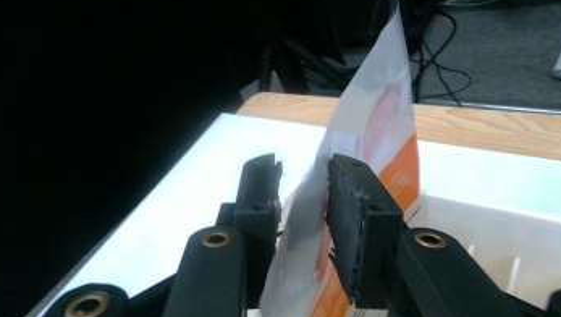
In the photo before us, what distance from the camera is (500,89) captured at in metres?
1.23

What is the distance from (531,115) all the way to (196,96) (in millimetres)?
1112

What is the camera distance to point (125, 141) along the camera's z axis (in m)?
1.11

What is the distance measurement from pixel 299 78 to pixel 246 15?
1.115 ft

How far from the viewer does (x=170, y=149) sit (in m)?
1.25

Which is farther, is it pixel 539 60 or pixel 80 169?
pixel 539 60

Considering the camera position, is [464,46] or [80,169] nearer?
[80,169]

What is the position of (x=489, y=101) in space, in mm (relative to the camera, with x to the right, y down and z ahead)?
(701, -193, 1209)

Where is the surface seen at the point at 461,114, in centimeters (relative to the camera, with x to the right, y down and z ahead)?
(20.3, -5.0, 40.2)

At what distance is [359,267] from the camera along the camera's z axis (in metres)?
0.08

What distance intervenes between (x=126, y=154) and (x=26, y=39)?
1.338ft

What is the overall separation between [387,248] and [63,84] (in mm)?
1086

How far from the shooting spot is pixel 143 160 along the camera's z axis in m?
1.17

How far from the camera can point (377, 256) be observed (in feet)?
0.26

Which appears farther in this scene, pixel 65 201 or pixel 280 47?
pixel 280 47

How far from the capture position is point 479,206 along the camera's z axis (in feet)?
0.65

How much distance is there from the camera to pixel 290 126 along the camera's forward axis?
47.0 cm

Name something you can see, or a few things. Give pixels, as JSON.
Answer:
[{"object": "white-and-orange packet", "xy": [387, 136]}]
